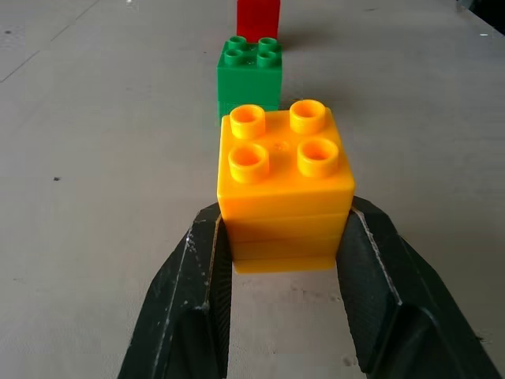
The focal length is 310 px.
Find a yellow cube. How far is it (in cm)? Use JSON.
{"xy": [284, 185], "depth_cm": 7.4}
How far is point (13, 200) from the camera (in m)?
0.138
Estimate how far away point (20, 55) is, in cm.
23.1
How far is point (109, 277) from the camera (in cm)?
11.3
